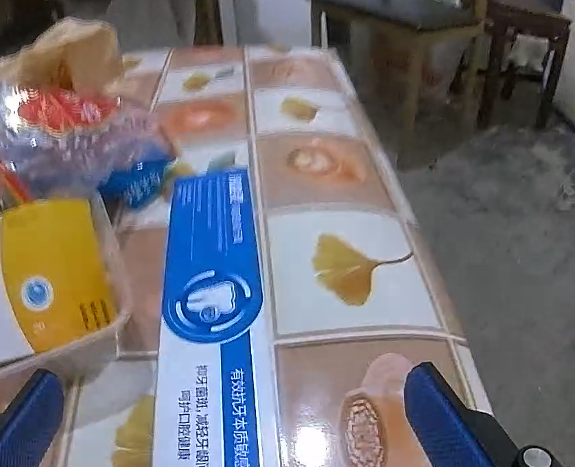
distance camera pixel column 312, row 196
Answer: 11 in
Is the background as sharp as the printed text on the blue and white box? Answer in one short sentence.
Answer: No, the background looks softer and blurrier than the text on the box.
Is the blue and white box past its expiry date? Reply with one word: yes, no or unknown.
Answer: Unknown
Any idea how far the tiled table at column 346, row 256 is from the wooden chair at column 414, row 9?
Answer: 39 in
Let me know the depth of the tiled table at column 346, row 256.
Answer: 9 in
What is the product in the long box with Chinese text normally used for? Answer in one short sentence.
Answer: It is normally used for cleaning and caring for teeth.
Would you say pixel column 374, row 375 lies more than 3.4 in from where the camera is? (Y/N)
Answer: Y
